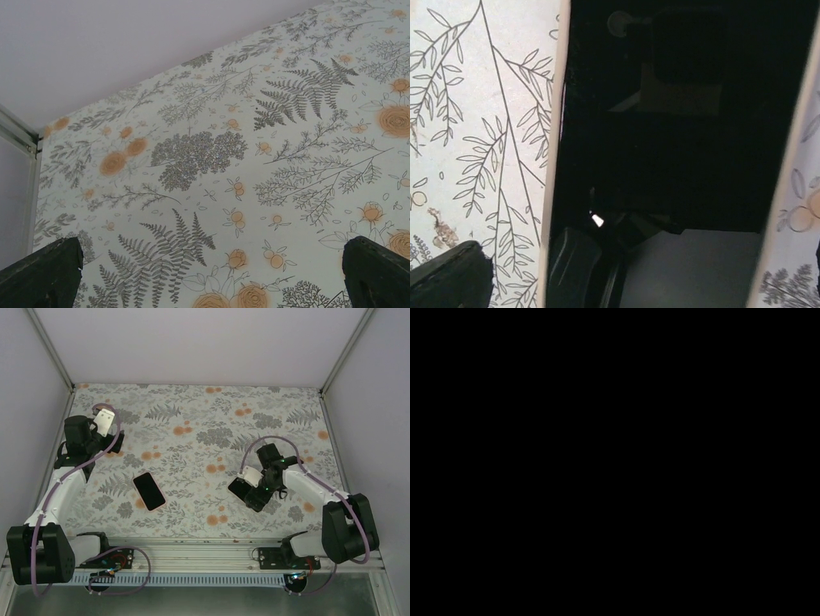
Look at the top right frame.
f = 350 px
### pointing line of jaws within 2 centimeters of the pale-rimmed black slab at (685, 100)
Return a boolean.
false

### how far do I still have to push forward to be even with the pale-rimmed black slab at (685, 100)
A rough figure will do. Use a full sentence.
In the gripper's forward direction, the gap from the tips to the pale-rimmed black slab at (685, 100) measures 4 centimeters.

